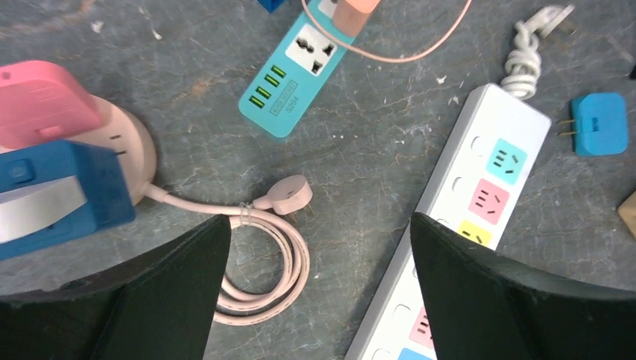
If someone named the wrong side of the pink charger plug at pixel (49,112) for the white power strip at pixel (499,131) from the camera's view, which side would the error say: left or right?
Left.

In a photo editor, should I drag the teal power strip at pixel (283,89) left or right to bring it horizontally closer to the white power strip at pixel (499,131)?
Right.

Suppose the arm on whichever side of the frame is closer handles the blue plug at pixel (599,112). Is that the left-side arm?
No.

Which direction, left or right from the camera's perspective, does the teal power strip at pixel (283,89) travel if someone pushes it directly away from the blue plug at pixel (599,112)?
Left.

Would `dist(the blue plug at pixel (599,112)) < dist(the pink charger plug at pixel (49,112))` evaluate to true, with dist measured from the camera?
No.

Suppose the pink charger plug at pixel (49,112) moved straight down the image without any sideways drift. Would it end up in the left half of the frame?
Yes.

